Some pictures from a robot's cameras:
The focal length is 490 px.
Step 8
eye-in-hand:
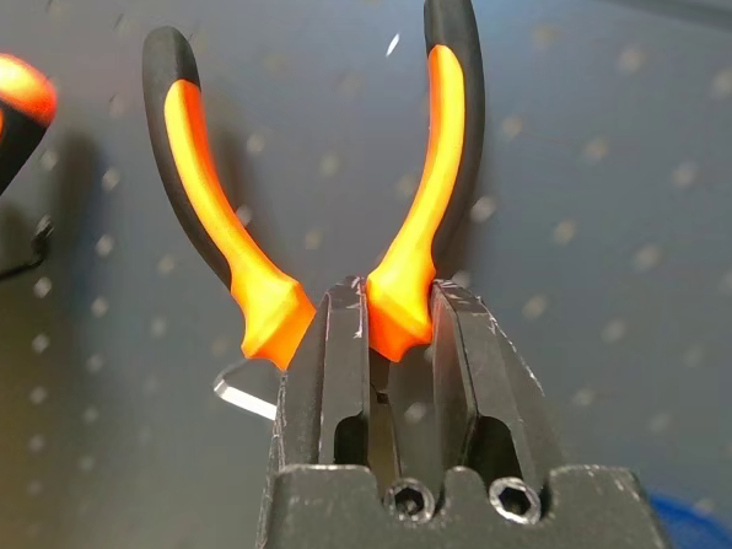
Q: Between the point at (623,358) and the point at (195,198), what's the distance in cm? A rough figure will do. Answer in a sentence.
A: The vector from the point at (623,358) to the point at (195,198) has a length of 14 cm.
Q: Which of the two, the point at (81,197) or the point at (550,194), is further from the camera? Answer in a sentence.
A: In this photo, of the point at (81,197) and the point at (550,194), the more distant one is the point at (81,197).
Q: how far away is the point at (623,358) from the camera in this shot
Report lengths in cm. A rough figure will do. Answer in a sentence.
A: Along the camera's viewing axis, the point at (623,358) is 16 cm out.
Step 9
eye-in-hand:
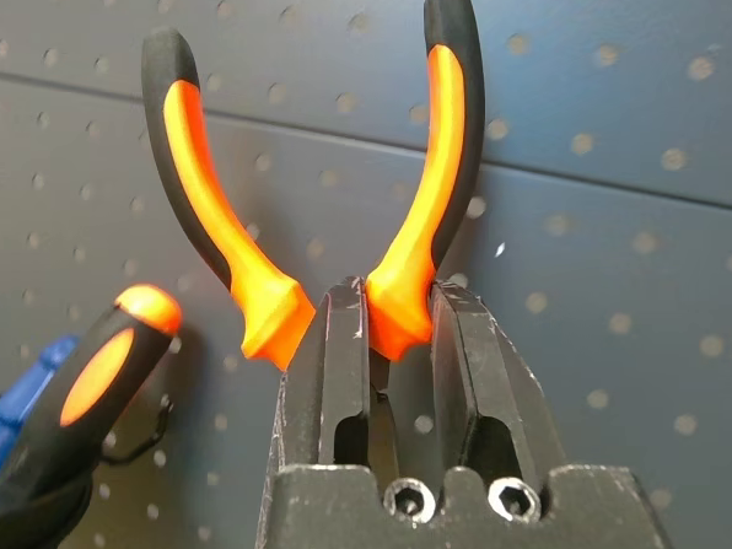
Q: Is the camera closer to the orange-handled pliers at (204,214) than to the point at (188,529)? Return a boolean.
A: True
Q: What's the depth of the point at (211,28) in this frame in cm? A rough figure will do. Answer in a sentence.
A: By my estimate, the point at (211,28) is 18 cm from the camera.
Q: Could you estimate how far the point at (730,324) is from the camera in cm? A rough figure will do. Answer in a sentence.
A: The point at (730,324) has a depth from the camera of 14 cm.
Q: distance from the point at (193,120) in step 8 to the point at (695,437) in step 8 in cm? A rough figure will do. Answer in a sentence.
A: The 3D distance between the point at (193,120) in step 8 and the point at (695,437) in step 8 comes to 18 cm.
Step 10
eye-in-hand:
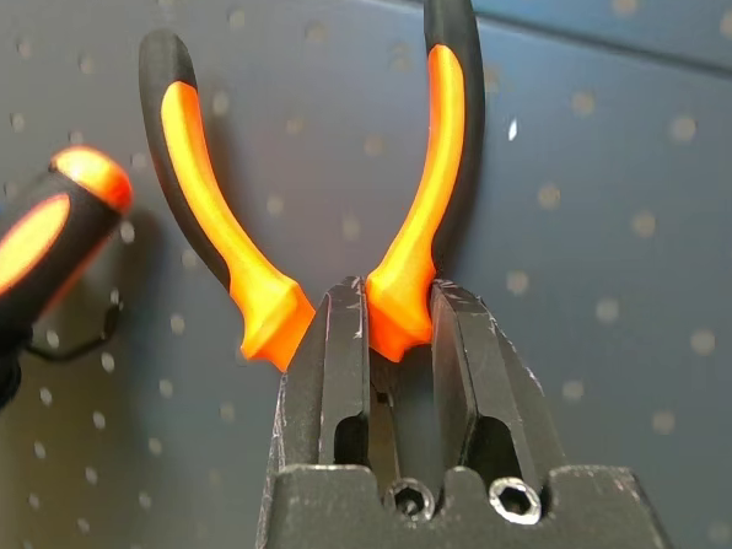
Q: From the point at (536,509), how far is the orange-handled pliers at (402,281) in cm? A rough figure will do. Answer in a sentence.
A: Going straight from the point at (536,509) to the orange-handled pliers at (402,281) covers 6 cm.
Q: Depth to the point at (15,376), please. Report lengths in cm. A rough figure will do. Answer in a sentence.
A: From the viewpoint of this photo, the point at (15,376) is 13 cm away.
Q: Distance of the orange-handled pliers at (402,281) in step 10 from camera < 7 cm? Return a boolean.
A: False
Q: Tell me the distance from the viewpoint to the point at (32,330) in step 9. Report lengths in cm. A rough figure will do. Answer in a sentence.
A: The camera sees the point at (32,330) in step 9 at a depth of 21 cm.
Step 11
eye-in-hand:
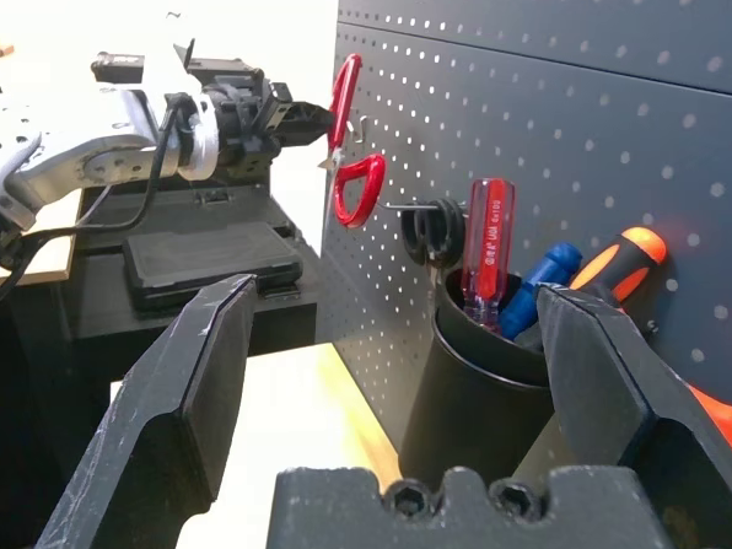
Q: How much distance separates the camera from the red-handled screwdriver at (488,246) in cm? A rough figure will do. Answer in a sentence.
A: The z-distance from the camera to the red-handled screwdriver at (488,246) is 26 cm.
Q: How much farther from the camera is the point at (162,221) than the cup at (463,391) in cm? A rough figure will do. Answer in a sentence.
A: Seen from the camera, the point at (162,221) lies further off than the cup at (463,391) by about 102 cm.
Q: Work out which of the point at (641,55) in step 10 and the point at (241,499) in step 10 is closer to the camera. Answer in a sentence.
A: The nearer to the camera, of the point at (641,55) in step 10 and the point at (241,499) in step 10, is the point at (641,55) in step 10.
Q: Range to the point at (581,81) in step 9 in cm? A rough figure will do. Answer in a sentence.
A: The point at (581,81) in step 9 appears at a camera distance of 14 cm.
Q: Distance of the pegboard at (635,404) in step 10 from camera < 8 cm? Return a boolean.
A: False
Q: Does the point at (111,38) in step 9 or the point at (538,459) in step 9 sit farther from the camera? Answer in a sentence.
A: Ranking the point at (111,38) in step 9 and the point at (538,459) in step 9 by depth, the farther comes out as the point at (111,38) in step 9.
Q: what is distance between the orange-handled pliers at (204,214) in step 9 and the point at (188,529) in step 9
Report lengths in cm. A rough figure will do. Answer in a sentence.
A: The segment joining the orange-handled pliers at (204,214) in step 9 and the point at (188,529) in step 9 has a length of 16 cm.
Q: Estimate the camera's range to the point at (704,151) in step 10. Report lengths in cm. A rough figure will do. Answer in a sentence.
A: The depth at the point at (704,151) in step 10 is 12 cm.
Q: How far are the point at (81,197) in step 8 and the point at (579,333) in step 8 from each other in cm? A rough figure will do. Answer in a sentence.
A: Taking depth into account, the point at (81,197) in step 8 and the point at (579,333) in step 8 are 18 cm apart.
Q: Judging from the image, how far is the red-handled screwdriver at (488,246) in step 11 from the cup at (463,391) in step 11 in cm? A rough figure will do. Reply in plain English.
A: Straight-line distance, the red-handled screwdriver at (488,246) in step 11 to the cup at (463,391) in step 11: 8 cm.
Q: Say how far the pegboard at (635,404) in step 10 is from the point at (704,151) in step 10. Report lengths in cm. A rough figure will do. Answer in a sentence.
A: distance from the pegboard at (635,404) in step 10 to the point at (704,151) in step 10 is roughly 7 cm
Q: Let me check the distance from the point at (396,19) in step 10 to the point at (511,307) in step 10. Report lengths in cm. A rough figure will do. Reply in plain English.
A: Straight-line distance, the point at (396,19) in step 10 to the point at (511,307) in step 10: 9 cm.
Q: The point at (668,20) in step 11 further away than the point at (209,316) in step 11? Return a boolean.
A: True
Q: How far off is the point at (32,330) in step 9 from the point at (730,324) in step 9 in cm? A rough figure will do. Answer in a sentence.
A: The estimated distance from the point at (32,330) in step 9 to the point at (730,324) in step 9 is 27 cm.
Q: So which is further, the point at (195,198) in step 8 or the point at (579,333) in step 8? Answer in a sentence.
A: Given the point at (195,198) in step 8 and the point at (579,333) in step 8, the farther one from the lens is the point at (579,333) in step 8.
